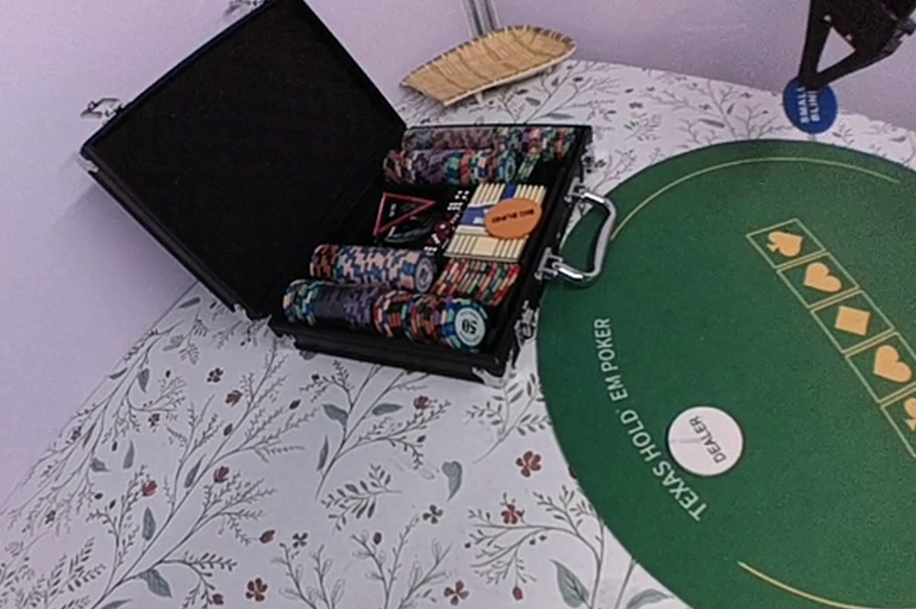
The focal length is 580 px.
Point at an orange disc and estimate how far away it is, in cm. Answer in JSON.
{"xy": [513, 219], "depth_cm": 45.1}
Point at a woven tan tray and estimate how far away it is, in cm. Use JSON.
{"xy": [507, 54], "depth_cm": 70.1}
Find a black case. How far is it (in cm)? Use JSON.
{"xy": [248, 156], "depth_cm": 46.2}
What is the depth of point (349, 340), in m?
0.428
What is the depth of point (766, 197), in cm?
42.4
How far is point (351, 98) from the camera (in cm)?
54.4
